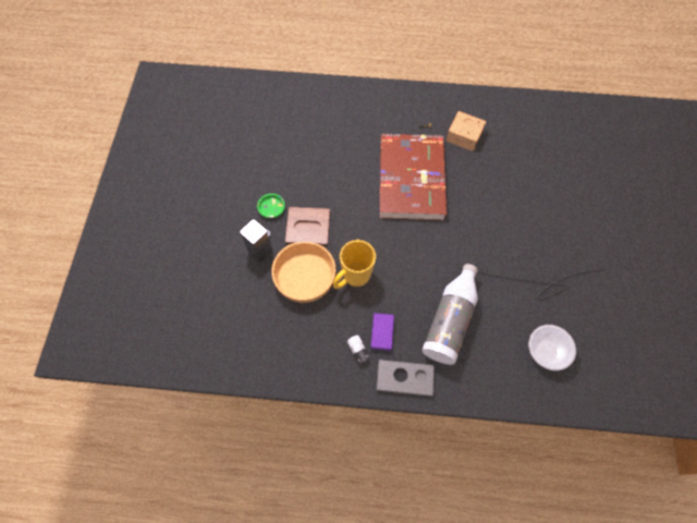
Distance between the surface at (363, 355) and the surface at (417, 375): 0.120 metres
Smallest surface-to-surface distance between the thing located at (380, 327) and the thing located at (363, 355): 0.013 metres
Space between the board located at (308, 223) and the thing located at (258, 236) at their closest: 0.034 metres
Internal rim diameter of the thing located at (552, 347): 0.085 metres
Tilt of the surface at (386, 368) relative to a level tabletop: 0°
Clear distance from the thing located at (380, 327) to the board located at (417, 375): 0.024 metres
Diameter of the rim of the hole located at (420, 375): 0.024 metres
